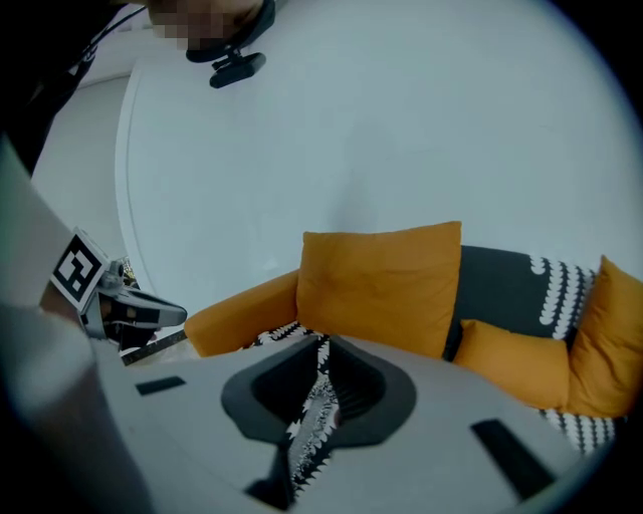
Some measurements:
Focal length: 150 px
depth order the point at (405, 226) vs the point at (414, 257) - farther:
The point at (405, 226).
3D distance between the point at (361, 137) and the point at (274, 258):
99 cm.
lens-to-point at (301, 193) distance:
77 cm.
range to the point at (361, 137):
47 cm.
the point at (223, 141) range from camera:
92 cm.
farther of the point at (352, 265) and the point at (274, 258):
The point at (274, 258).
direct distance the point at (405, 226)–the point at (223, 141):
146 cm.
